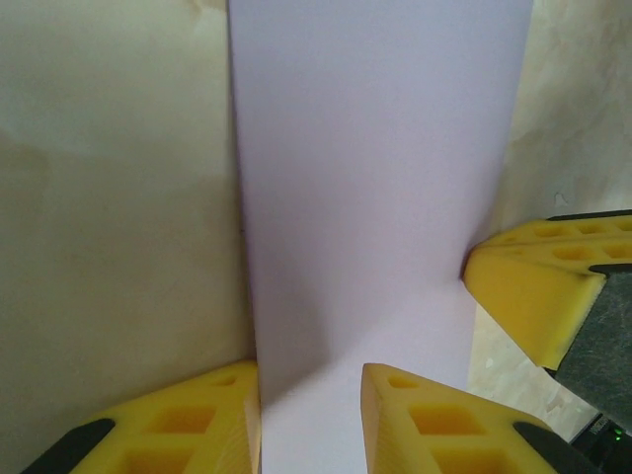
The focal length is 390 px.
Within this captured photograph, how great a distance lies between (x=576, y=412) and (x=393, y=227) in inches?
11.77

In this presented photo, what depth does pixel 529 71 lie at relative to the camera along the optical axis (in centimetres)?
12.7

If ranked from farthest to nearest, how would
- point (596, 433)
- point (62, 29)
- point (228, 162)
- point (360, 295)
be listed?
point (596, 433) > point (360, 295) > point (228, 162) > point (62, 29)

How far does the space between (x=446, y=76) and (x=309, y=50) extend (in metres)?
0.046

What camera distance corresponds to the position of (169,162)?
0.225ft

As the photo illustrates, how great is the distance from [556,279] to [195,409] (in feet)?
0.328

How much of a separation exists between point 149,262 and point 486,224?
115mm

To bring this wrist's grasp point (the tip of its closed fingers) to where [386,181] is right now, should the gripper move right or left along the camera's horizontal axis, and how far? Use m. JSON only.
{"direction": "right", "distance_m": 0.019}

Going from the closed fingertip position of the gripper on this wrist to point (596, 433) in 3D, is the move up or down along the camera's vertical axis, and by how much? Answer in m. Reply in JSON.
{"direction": "down", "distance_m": 0.138}

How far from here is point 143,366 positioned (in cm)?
7.7

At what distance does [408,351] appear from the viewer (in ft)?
0.430

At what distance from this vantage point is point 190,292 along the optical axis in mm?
78

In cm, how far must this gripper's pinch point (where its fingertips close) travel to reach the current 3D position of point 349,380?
2.6

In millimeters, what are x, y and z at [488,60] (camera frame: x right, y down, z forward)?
(53, -53, 113)

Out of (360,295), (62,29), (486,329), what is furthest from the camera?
(486,329)

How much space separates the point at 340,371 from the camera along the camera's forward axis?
0.112 metres

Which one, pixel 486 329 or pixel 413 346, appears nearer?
pixel 413 346

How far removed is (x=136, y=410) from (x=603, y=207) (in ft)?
0.779

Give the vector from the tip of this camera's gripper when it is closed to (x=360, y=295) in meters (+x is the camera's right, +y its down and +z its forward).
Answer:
(0.014, -0.019, 0.015)

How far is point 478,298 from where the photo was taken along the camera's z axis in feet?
0.435

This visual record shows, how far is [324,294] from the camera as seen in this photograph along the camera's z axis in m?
0.100

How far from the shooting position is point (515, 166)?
139mm

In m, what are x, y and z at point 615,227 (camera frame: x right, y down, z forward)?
(0.102, -0.004, 0.128)

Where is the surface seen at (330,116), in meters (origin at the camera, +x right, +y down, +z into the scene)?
(0.005, -0.027, 0.086)

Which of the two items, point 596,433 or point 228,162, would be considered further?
point 596,433

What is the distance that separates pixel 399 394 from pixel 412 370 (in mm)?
67
